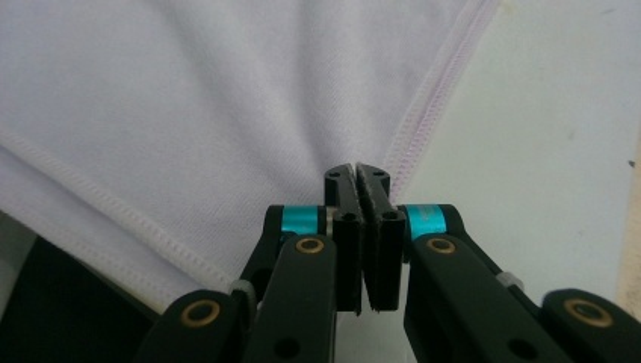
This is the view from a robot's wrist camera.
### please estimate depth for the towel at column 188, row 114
0.130 m

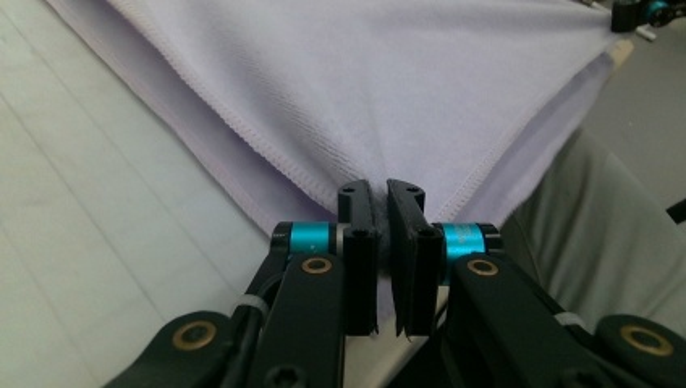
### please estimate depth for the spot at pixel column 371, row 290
0.079 m

